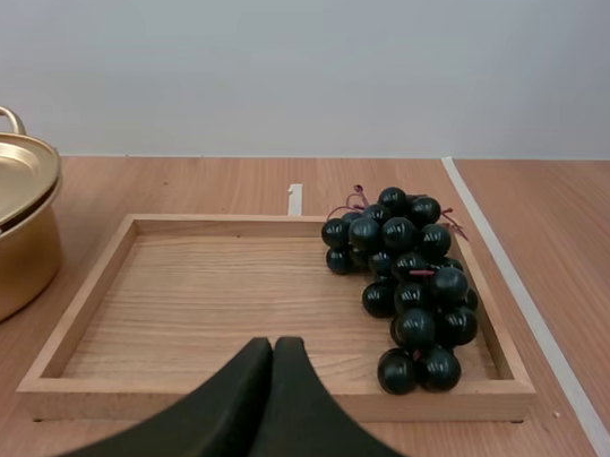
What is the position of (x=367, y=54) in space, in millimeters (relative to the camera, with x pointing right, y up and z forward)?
(60, 166, 420)

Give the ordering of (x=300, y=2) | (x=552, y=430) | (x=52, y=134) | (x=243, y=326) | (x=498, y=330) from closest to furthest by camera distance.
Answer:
(x=552, y=430), (x=498, y=330), (x=243, y=326), (x=300, y=2), (x=52, y=134)

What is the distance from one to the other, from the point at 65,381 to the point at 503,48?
44.2cm

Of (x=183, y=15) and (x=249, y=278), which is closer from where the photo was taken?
(x=249, y=278)

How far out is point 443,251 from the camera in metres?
0.259

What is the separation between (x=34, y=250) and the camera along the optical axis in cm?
28.8

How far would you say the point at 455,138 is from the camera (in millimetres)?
467

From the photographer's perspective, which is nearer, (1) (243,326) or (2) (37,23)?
(1) (243,326)

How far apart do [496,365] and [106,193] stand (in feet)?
1.191

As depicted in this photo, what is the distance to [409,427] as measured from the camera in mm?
226

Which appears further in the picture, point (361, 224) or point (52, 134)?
point (52, 134)

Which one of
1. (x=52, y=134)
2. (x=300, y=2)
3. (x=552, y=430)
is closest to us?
(x=552, y=430)

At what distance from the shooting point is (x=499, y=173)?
0.453 m

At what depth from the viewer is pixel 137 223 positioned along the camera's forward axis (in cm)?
34.7

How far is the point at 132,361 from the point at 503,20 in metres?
0.416

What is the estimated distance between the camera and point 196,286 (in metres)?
0.304

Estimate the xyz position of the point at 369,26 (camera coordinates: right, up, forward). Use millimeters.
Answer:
(60, 187, 405)

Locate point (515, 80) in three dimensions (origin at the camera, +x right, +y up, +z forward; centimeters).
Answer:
(21.1, 14.8, 43.0)

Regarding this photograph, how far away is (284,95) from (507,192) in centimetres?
24.1

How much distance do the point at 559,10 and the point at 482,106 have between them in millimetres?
105

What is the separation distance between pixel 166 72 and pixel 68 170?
5.69 inches

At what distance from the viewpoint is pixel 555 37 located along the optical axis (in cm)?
40.6

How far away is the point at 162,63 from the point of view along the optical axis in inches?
16.88
